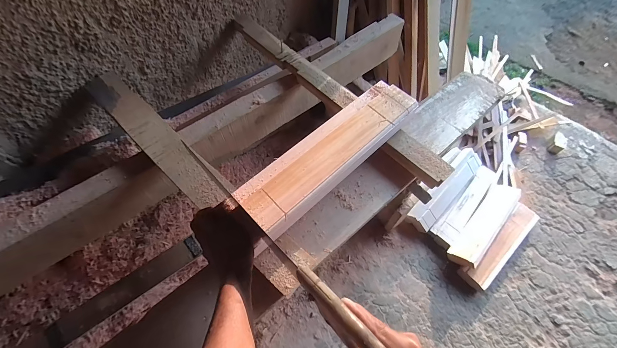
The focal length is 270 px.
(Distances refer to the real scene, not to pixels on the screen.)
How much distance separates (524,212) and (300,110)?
1152 mm

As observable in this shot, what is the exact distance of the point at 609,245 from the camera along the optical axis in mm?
1251

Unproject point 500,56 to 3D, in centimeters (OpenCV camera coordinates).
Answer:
(131.2, -80.0, 184.9)

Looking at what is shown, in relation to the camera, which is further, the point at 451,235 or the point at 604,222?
the point at 604,222

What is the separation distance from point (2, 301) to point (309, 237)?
102.9cm

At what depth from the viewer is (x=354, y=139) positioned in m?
0.56

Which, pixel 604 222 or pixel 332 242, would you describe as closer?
pixel 332 242

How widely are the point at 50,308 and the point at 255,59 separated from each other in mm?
1094

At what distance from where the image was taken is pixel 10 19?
54.1 centimetres

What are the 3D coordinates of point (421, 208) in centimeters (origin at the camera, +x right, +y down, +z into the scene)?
(50.2, 15.5, 120.7)

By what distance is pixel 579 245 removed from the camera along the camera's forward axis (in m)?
1.25

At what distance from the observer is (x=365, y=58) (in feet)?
2.96

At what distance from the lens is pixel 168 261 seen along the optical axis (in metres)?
0.62

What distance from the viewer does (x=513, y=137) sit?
1.51 m

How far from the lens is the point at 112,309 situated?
56.7 centimetres

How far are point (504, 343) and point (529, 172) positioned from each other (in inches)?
34.70

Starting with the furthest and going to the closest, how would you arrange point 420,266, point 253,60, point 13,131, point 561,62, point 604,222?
point 561,62
point 604,222
point 420,266
point 253,60
point 13,131

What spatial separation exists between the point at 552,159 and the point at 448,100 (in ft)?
3.98

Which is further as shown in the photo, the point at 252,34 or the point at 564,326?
the point at 564,326

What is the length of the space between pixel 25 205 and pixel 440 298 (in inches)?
54.39

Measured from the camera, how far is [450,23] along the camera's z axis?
121.2 cm

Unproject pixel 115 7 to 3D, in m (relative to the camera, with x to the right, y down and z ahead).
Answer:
(-0.461, -0.397, 0.645)

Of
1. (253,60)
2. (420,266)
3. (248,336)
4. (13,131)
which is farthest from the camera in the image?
(420,266)
